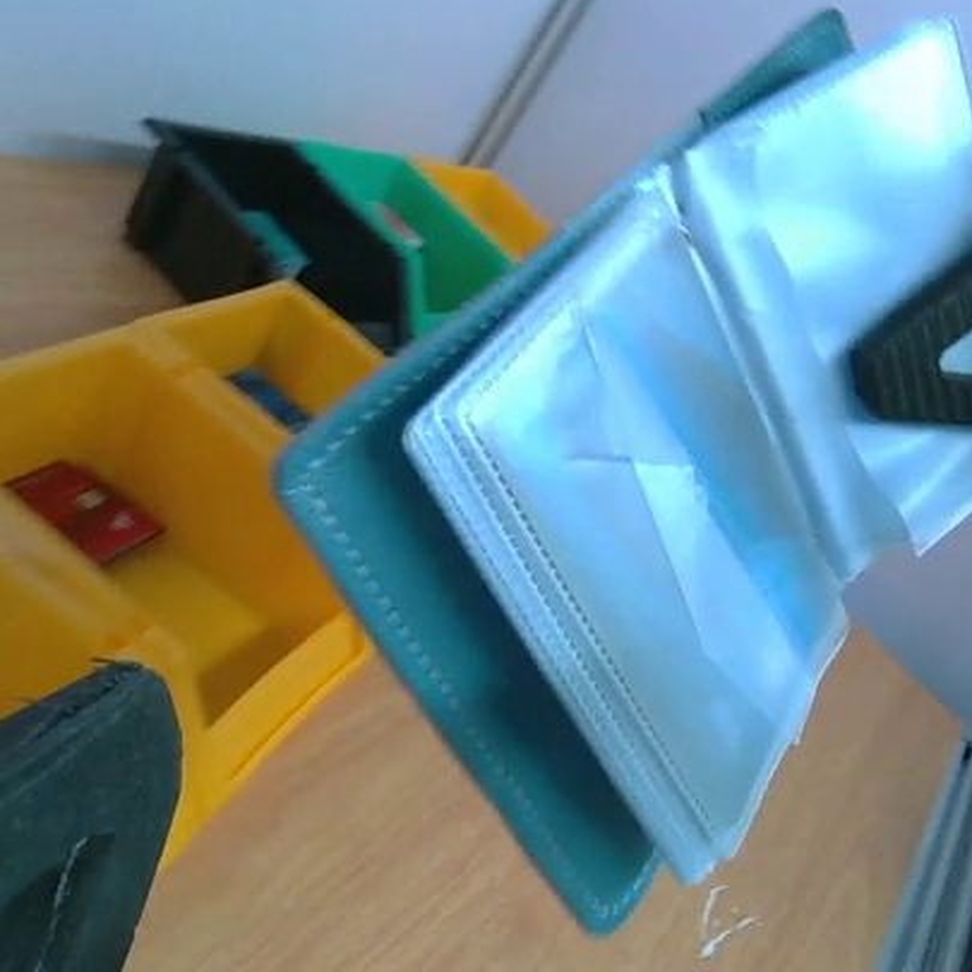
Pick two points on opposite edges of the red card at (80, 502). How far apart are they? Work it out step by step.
Physical span ≈ 5.6 cm
Endpoints: (40, 468), (135, 549)
Apparent span = √((135 - 40)² + (549 - 468)²) = 125 px
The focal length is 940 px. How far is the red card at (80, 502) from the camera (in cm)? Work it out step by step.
Depth = focal length · physical span / apparent span = 940 · 5.6 / 125 = 42.1 cm
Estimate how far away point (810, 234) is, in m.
0.166
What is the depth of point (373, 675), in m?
0.450
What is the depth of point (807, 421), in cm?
17.0
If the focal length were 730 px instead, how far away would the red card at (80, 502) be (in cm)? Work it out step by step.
Depth = focal length · physical span / apparent span = 730 · 5.6 / 125 = 32.7 cm
